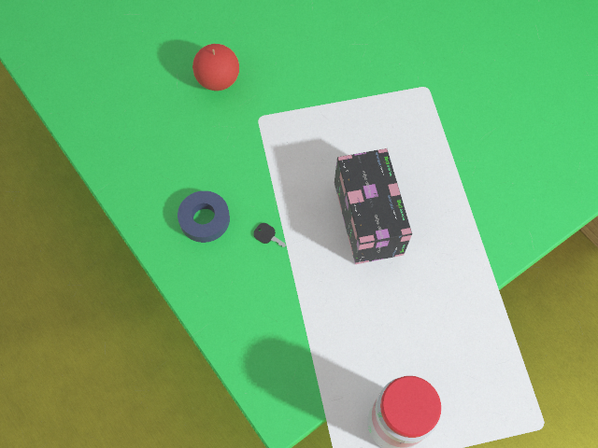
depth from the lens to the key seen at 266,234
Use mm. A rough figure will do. 997 millimetres
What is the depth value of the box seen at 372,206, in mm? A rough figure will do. 934 millimetres
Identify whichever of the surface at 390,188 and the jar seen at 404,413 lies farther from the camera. the surface at 390,188
